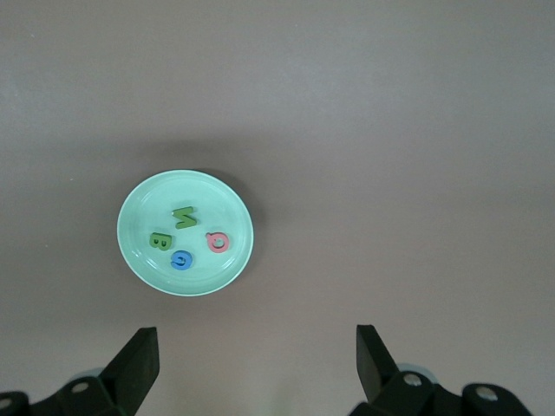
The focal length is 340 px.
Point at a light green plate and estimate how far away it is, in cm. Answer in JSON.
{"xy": [220, 211], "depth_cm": 50.9}
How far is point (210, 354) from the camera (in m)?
0.582
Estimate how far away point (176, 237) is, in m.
0.517
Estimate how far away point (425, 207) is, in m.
0.529
